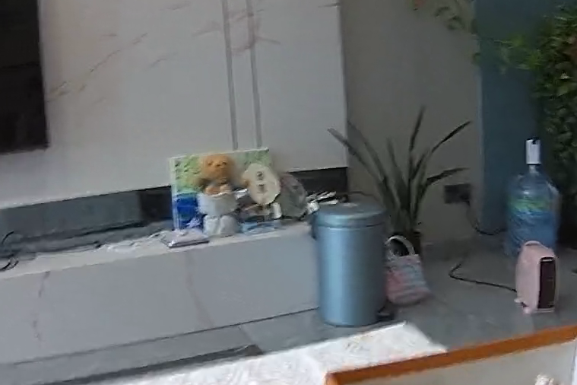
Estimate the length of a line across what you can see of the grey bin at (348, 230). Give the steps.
Actual size ≈ 22.4 cm
Edge pixels: (318, 264), (384, 264)
Size in pixels = 384 - 318 = 66 px
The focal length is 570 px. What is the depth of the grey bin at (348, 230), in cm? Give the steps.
Distance = focal length * actual size / size in pixels = 570 * 22.4 / 66 = 193.5 cm
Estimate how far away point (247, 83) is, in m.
2.051
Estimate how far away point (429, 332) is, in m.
1.770
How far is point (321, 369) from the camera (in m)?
0.711
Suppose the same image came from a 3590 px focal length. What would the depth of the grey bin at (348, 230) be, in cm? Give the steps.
Distance = focal length * actual size / size in pixels = 3590 * 22.4 / 66 = 1218.4 cm
